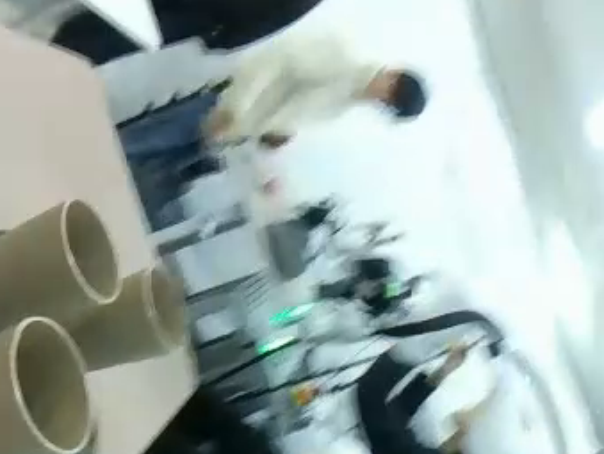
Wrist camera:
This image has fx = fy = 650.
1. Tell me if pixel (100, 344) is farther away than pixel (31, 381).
Yes
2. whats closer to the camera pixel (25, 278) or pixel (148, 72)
Pixel (25, 278)
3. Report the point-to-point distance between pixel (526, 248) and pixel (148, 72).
2.23 m
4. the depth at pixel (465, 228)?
3.40 m
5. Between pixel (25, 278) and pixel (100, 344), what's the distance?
0.15 m
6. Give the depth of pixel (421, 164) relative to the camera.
3.34 m
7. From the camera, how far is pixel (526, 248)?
3.45 m
